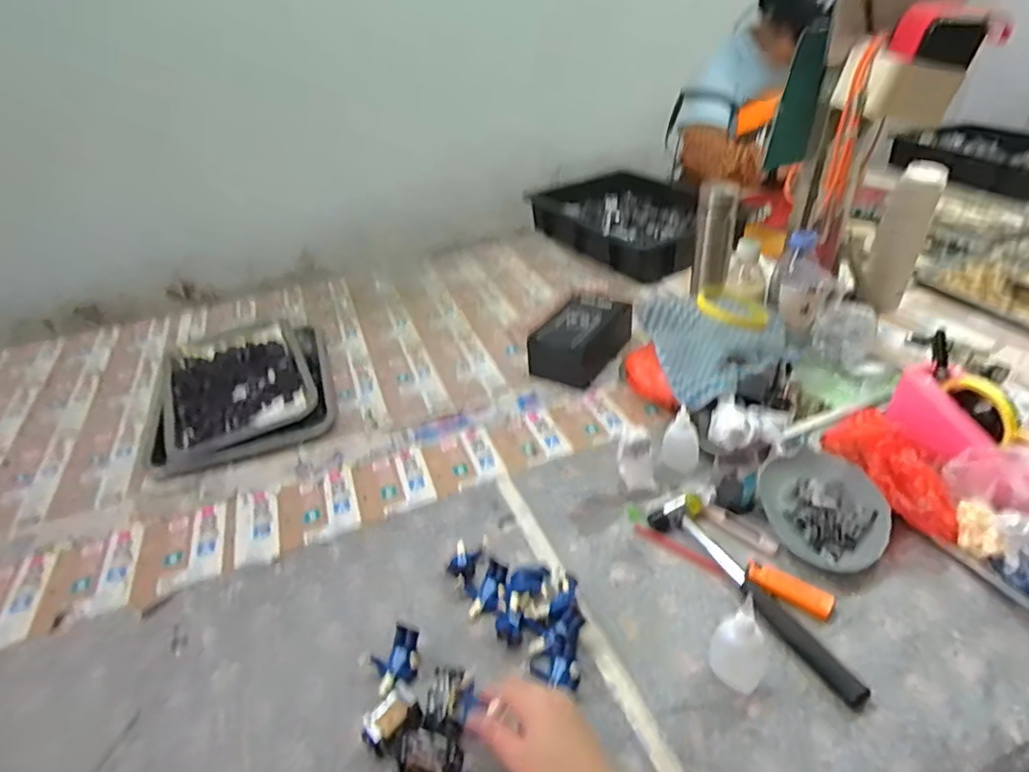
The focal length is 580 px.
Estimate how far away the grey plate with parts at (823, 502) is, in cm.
63.6
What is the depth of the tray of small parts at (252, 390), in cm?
95.0
